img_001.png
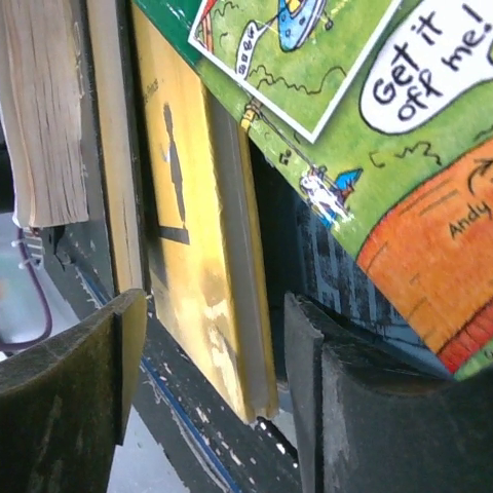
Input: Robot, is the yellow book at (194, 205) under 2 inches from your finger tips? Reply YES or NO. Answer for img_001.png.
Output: YES
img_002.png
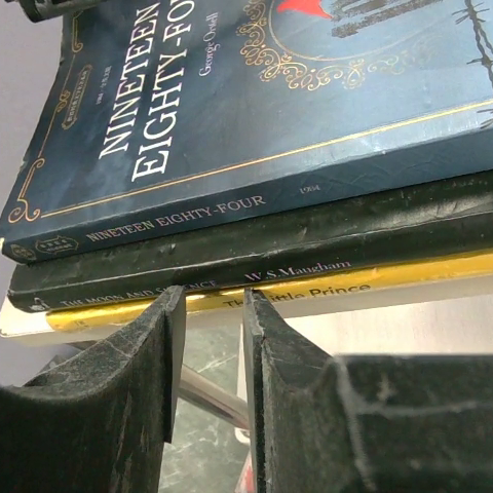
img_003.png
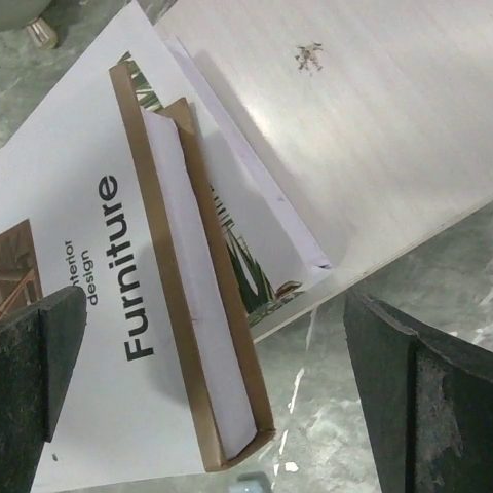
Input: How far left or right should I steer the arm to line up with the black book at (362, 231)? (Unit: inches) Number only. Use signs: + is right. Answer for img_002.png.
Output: +1.6
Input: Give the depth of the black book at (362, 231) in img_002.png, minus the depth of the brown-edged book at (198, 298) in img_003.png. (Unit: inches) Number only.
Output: -1.7
